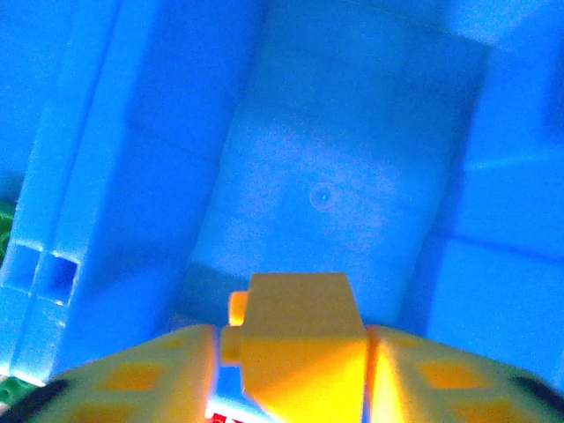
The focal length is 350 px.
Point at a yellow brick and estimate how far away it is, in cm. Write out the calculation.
Location: (298, 322)
Opposite edges: (240, 348), (367, 348)
Span in the image = 367 - 240 = 127 px
True span ≈ 2.9 cm
Distance from the camera = focal length * true span / span in the image = 350 * 2.9 / 127 = 8.0 cm
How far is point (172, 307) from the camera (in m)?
0.19
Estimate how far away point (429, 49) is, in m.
0.19
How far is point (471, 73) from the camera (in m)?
0.19
